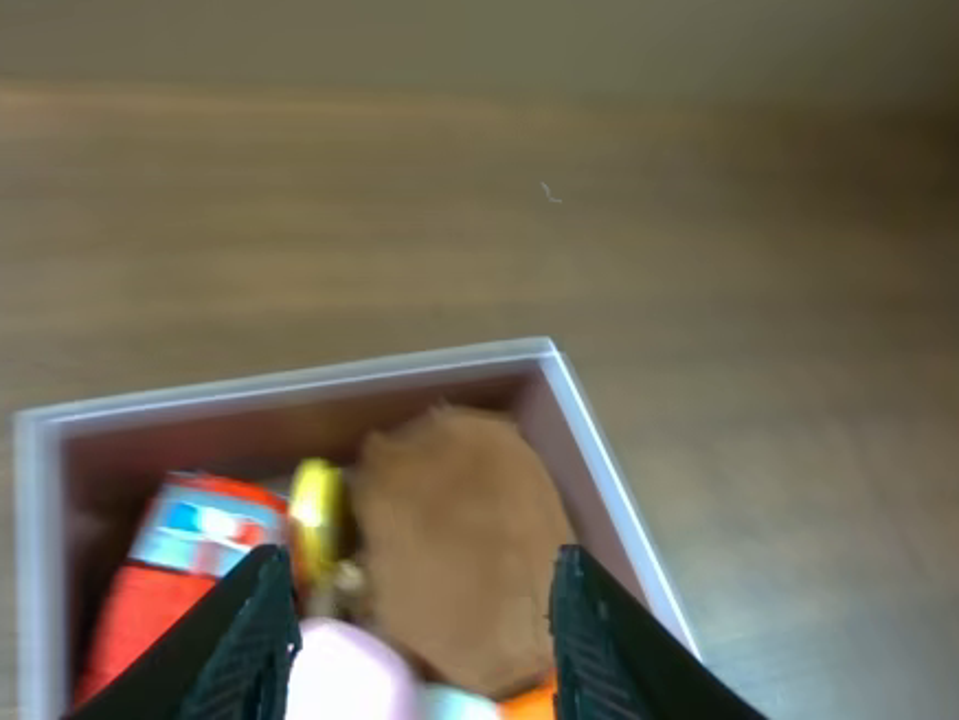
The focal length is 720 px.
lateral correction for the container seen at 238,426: Left.
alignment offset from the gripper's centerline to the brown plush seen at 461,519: Right 0.012 metres, down 0.095 metres.
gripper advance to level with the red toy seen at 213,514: 0.115 metres.
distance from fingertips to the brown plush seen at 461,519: 0.154 metres.
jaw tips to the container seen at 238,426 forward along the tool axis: 0.149 metres.
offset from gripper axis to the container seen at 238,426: Left 0.070 metres, down 0.076 metres.
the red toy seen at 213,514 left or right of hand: Left.
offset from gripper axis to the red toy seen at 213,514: Left 0.071 metres, down 0.089 metres.
